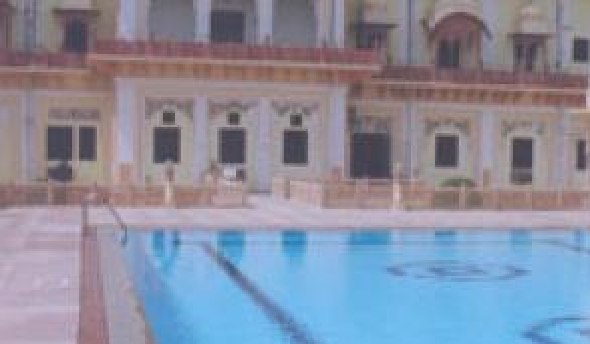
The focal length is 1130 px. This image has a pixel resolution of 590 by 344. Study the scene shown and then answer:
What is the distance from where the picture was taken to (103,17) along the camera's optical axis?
34298 millimetres

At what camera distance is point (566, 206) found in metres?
28.3

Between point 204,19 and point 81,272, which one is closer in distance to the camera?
point 81,272

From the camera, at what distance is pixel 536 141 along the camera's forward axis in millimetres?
36090

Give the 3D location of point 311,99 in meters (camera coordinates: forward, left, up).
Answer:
(33.23, -0.48, 2.13)

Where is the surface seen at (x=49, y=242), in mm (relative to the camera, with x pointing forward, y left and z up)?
(17394, 3720, -1072)

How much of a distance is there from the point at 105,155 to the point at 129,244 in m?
15.0

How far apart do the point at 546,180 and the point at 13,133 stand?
16.7 meters

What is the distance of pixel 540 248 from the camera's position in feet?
65.0

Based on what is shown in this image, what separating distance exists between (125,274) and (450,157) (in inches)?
933

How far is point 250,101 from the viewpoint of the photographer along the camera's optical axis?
32.9 meters

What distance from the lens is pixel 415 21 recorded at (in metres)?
36.1

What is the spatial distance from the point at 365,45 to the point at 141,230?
16851mm

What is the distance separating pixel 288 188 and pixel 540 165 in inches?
397

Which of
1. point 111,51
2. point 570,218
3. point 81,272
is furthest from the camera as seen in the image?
point 111,51

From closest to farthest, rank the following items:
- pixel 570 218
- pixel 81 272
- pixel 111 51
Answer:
pixel 81 272 < pixel 570 218 < pixel 111 51

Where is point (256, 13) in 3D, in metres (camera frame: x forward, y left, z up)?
(33.90, 1.13, 4.74)

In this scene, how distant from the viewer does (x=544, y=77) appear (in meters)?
35.5

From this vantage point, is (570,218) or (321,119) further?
(321,119)

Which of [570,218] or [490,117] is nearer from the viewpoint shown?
[570,218]

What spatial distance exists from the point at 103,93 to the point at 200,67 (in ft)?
10.5

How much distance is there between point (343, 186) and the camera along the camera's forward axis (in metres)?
27.1

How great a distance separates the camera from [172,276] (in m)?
15.4
